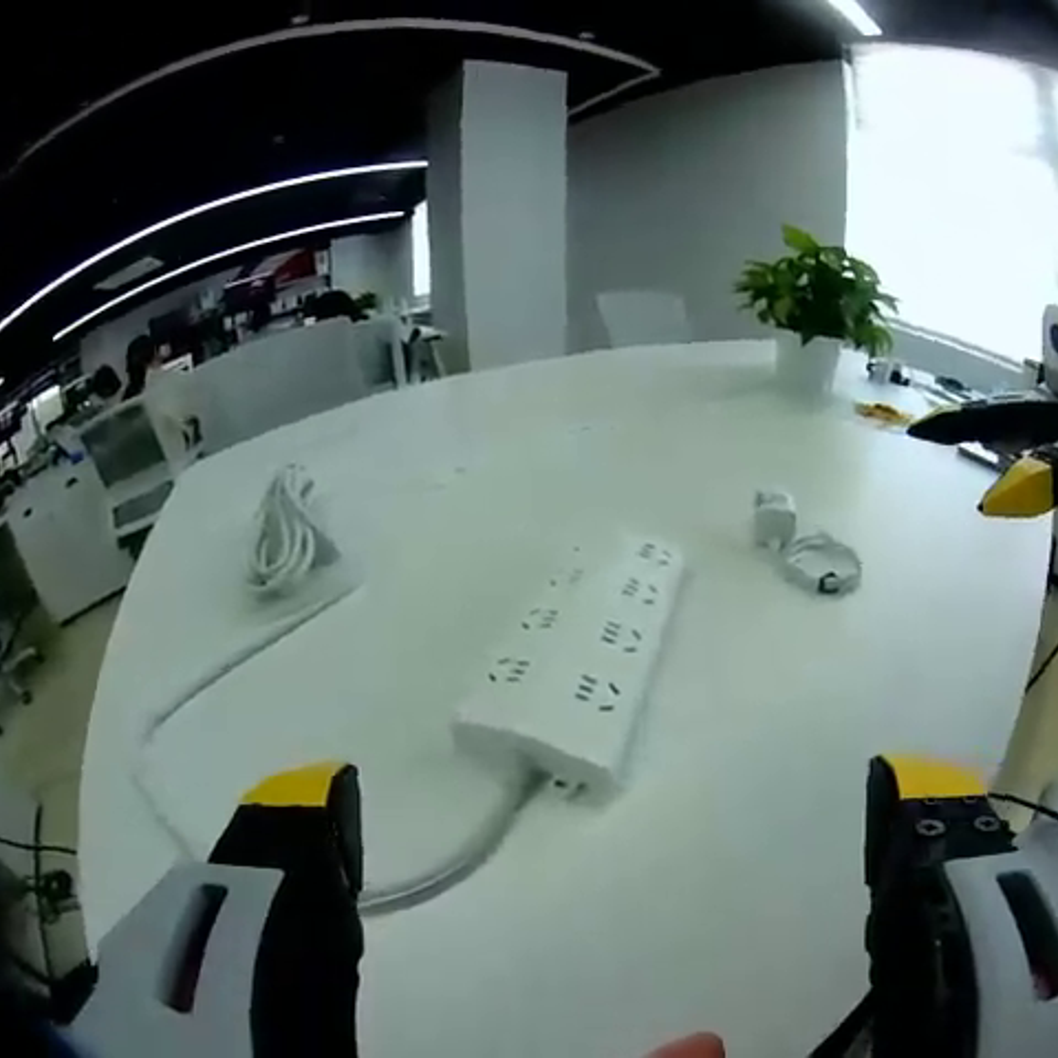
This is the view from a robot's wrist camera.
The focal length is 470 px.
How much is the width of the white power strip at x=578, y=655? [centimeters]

My estimate is 9.0 centimeters.

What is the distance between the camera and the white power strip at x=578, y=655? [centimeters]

Close to 25.4 centimeters.

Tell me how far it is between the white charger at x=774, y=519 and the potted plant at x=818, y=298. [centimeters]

It's about 65.5 centimeters.

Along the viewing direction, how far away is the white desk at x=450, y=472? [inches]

I'd say 21.3 inches.

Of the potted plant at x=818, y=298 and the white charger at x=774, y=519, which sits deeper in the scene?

I think the potted plant.

